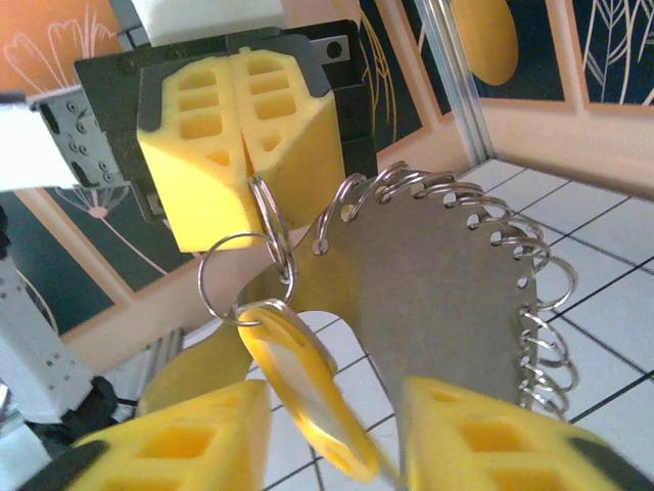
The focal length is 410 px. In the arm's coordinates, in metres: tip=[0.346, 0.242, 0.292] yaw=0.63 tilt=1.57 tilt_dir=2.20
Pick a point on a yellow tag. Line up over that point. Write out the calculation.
Yellow tag: at (307, 394)
Where the gripper would land: (335, 398)
Offset right in the image: about -0.004 m
Offset up in the image: about -0.002 m
Image right, in the arm's axes = (cos(yaw), sin(yaw)) = (cos(0.63), sin(0.63)) = (0.808, 0.589)
Image up, in the arm's axes = (-sin(yaw), cos(yaw)) = (-0.589, 0.808)
Move = offset right * image right + offset up * image up = -0.004 * (0.808, 0.589) + (-0.002) * (-0.589, 0.808) = (-0.002, -0.004) m
Goal = tip + move = (0.346, 0.242) + (-0.002, -0.004) = (0.344, 0.238) m
Distance to move = sqrt((-0.002)^2 + (-0.004)^2) = 0.004 m
Already lined up (within 0.02 m)? 0.004 < 0.02, so yes
